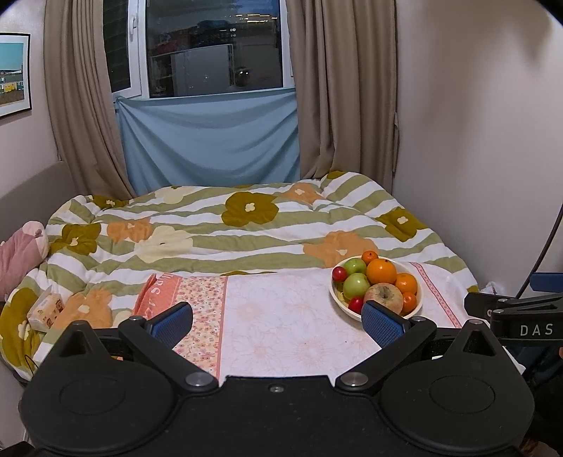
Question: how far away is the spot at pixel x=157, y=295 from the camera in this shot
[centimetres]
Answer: About 51.5 centimetres.

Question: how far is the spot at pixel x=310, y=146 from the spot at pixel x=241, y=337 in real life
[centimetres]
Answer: About 125.4 centimetres.

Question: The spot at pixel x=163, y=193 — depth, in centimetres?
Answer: About 138.0 centimetres.

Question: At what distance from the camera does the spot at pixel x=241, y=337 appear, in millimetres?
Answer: About 439 millimetres.

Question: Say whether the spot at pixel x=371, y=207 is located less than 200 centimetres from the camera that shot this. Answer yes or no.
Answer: Yes.

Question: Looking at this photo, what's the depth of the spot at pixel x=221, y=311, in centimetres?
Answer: About 49.1 centimetres.

